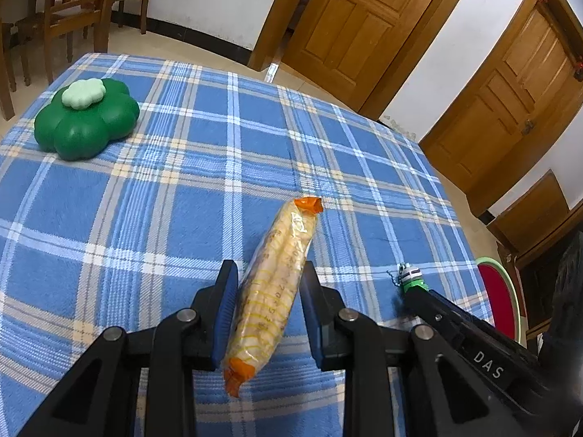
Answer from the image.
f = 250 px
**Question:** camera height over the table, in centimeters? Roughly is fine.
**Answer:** 14 centimetres

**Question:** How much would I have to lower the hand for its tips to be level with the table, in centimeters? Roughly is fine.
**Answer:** 3 centimetres

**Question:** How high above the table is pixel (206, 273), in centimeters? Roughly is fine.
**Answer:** 0 centimetres

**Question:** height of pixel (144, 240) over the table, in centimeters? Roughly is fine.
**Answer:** 0 centimetres

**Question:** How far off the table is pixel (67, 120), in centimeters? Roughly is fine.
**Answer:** 3 centimetres

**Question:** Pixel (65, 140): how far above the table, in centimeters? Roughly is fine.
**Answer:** 2 centimetres

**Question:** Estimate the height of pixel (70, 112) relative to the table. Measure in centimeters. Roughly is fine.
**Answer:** 3 centimetres

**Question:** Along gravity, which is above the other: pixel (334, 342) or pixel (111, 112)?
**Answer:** Pixel (334, 342)

